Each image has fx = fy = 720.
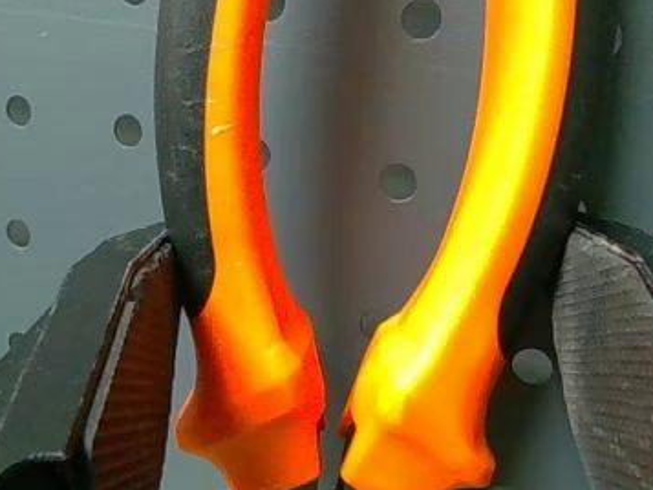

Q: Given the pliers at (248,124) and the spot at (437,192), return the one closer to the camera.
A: The pliers at (248,124).
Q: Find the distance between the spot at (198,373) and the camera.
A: 91mm.
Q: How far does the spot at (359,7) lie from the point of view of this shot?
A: 101mm.
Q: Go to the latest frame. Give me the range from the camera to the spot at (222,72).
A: 81mm.
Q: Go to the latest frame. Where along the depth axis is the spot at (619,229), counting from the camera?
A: 87mm.
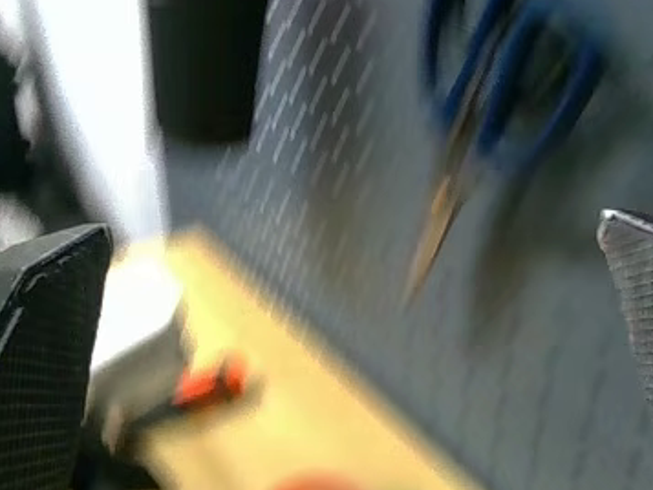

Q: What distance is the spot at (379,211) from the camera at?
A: 450mm.
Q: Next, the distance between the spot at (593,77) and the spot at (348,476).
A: 278mm.
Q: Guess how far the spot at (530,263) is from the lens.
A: 353mm.
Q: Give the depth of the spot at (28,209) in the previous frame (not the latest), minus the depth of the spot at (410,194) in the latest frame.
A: -286mm.
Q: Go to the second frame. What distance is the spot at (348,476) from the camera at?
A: 434mm.
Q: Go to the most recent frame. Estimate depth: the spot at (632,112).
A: 279mm.
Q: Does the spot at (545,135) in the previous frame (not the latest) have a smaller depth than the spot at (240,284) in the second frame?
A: Yes.
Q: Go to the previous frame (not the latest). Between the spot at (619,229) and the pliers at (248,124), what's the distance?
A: 45mm.
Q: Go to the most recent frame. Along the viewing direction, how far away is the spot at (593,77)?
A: 250mm.
